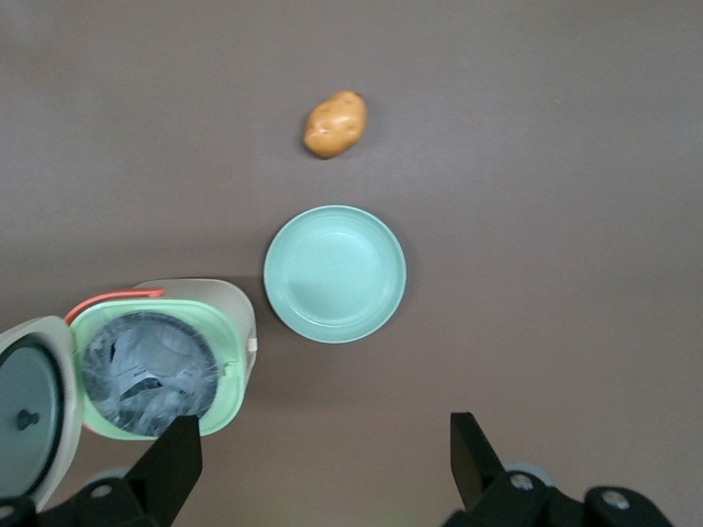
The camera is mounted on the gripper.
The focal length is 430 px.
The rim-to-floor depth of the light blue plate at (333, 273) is 17 millimetres.
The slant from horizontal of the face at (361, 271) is 2°.
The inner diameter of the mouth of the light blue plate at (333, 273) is 186 millimetres.
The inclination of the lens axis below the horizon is 80°.
